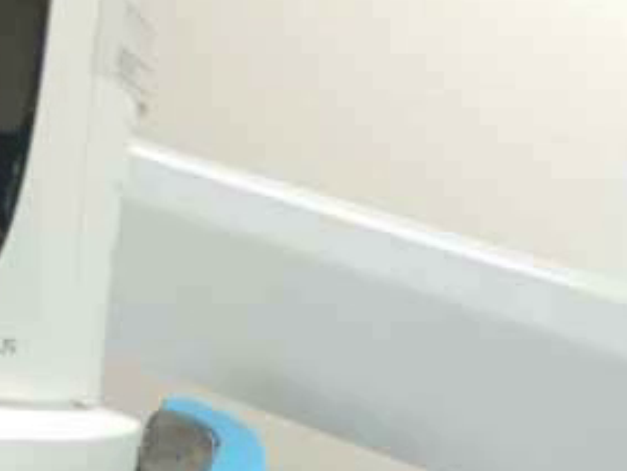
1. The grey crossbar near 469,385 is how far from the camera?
Somewhere near 21.3 centimetres.
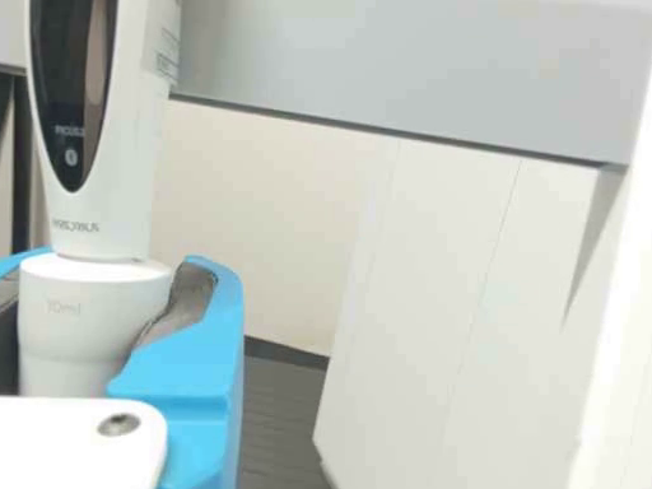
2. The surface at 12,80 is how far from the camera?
Somewhere near 96.4 centimetres.
